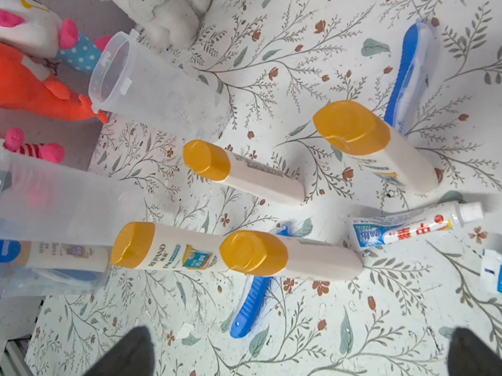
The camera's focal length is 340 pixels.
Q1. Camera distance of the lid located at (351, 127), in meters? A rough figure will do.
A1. The lid located at (351, 127) has a depth from the camera of 0.18 meters.

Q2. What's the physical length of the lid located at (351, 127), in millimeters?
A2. At its longest, the lid located at (351, 127) measures roughly 38 millimeters.

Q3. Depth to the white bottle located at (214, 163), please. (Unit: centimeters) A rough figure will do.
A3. Relative to the camera, the white bottle located at (214, 163) sits at a depth of 25 centimeters.

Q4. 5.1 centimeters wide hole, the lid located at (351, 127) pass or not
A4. yes

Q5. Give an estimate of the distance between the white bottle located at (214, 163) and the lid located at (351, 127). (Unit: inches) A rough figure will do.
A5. The straight-line distance between the white bottle located at (214, 163) and the lid located at (351, 127) is 4 inches.

